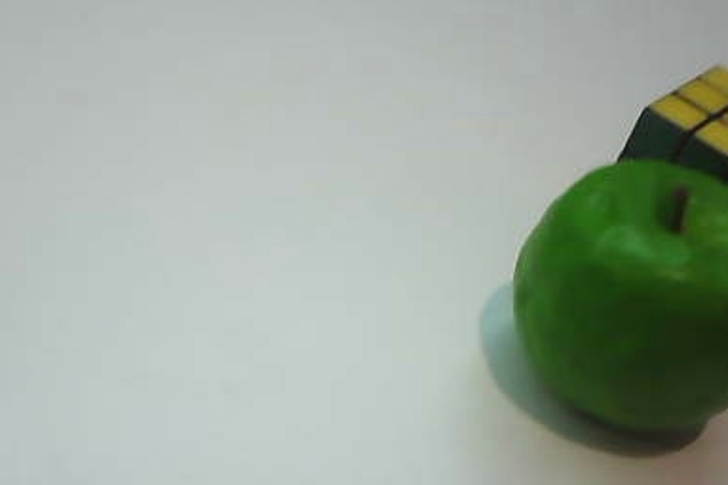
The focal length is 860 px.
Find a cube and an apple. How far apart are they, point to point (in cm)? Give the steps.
Cube: pixel (721, 126), depth: about 31.0 cm
Apple: pixel (652, 295), depth: about 23.4 cm
Difference across the image: about 8.1 cm
Depth difference = 31.0 - 23.4 = 7.6 cm
Total distance = sqrt(difference across the image^2 + depth difference^2) = sqrt(8.1^2 + 7.6^2) = 11.1 cm
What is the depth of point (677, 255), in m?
0.237
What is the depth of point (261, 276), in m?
0.306
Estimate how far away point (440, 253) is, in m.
0.328
